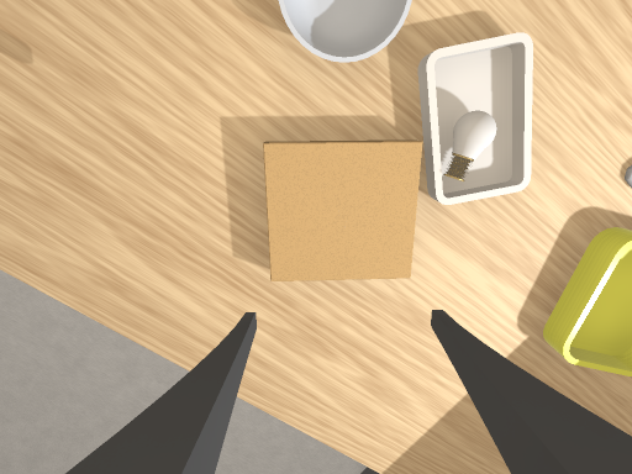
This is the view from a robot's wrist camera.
Input: Let me check the distance from the box near (x=341, y=209) to the bulb near (x=469, y=141). (in centimetres)
Output: 10.2 cm
Input: Let me check the distance from point (x=104, y=388) to point (x=138, y=338). (in centimetres)
Output: 123.2 cm
Input: Let me check the distance from point (x=346, y=83) to the tray near (x=478, y=89). (in centimetres)
Output: 9.8 cm
Input: Let me check the distance from point (x=126, y=368) to point (x=121, y=141). (in centimetres)
Output: 125.2 cm
